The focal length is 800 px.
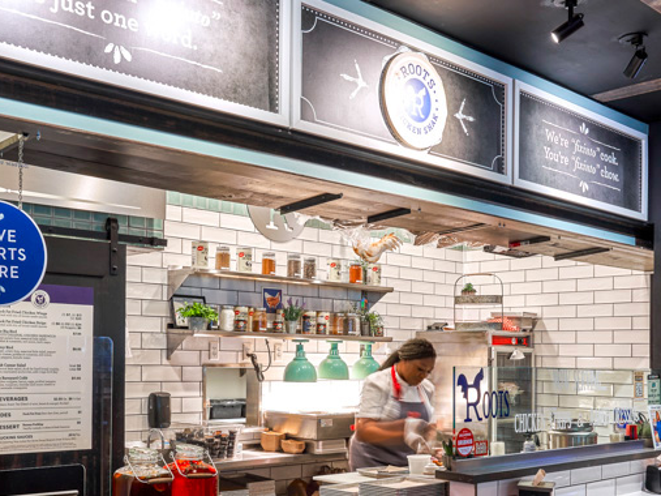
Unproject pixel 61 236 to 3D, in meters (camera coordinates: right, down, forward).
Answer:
(-1.57, -0.06, 4.63)

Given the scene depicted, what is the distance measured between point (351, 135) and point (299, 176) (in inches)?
12.0

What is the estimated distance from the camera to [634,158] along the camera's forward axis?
4.98 m

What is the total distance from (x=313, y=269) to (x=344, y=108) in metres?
4.44

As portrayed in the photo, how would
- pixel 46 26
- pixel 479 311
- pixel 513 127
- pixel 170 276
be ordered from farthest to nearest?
pixel 479 311
pixel 170 276
pixel 513 127
pixel 46 26

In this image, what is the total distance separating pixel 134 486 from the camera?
2795 millimetres

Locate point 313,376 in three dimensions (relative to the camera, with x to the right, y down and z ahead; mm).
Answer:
(-153, 1157, 7209)

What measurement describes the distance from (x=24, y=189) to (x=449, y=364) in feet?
16.4

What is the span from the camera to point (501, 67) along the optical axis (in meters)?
4.01

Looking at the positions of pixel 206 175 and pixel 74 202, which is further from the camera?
pixel 74 202

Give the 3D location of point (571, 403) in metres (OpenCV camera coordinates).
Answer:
(1.28, 0.83, 4.27)

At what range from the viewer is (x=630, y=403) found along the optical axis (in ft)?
15.3

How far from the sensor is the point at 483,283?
8863 mm

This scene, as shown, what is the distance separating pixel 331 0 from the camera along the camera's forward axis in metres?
3.21

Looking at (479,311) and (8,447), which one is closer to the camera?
(8,447)

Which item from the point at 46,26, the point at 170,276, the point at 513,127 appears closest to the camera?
the point at 46,26

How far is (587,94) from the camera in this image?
4.61m

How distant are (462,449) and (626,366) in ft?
14.0

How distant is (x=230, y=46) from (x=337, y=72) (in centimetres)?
53

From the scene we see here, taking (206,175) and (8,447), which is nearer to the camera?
(206,175)

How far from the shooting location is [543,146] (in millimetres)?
4239

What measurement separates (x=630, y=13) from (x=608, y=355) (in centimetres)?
457

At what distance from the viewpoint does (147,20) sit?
2.61 m
